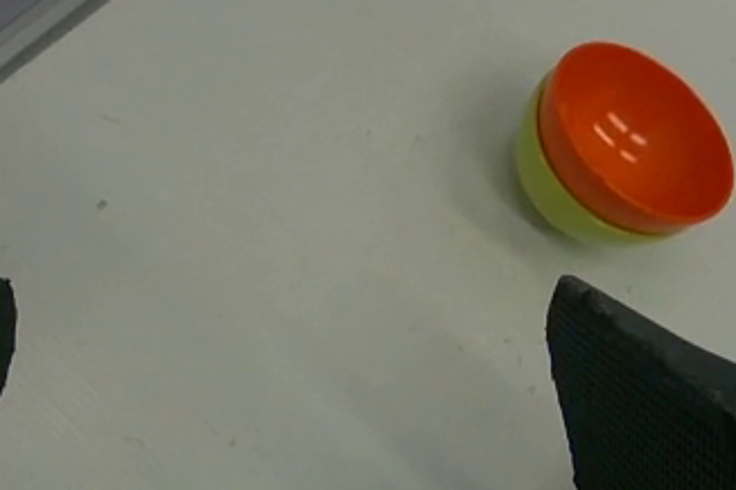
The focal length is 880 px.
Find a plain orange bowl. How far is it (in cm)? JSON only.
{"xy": [637, 147], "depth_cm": 49.3}
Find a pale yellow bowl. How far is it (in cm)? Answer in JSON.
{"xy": [542, 186], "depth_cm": 46.2}
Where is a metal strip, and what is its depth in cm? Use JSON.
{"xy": [66, 10], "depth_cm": 48.7}
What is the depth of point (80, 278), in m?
0.413
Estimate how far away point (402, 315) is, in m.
0.455
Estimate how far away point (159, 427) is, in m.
0.395
